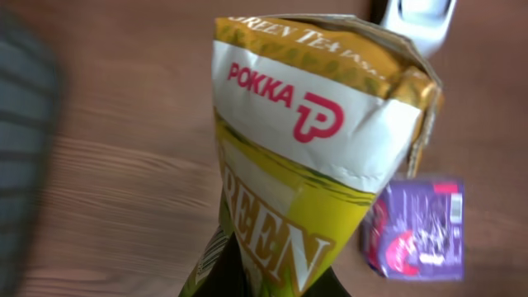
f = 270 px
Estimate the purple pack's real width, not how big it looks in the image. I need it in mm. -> about 124 mm
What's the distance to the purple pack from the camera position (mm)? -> about 338 mm
